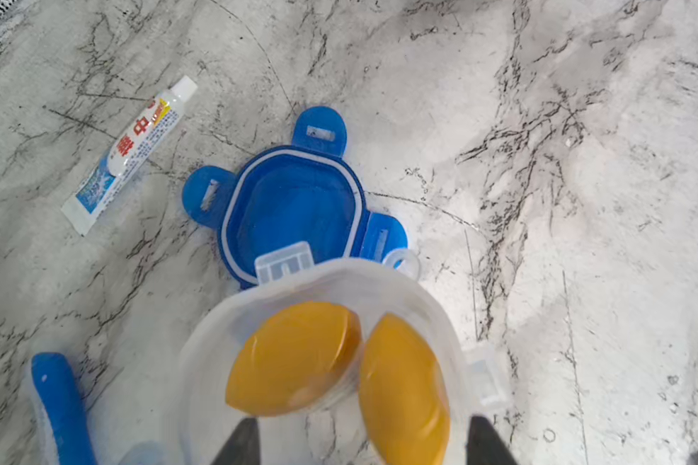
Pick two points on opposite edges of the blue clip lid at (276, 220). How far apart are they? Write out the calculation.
Actual size: about 8.4 cm
Opposite edges: (220, 252), (356, 177)
Size in pixels = sqrt((356 - 220)^2 + (252 - 177)^2) = 155 px
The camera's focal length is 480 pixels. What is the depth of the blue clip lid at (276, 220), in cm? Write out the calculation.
Distance = focal length * actual size / size in pixels = 480 * 8.4 / 155 = 26.0 cm
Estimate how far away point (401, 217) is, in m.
0.265
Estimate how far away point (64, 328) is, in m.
0.260
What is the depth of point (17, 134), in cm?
30.4
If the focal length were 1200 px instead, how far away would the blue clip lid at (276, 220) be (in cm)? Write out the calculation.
Distance = focal length * actual size / size in pixels = 1200 * 8.4 / 155 = 65.0 cm
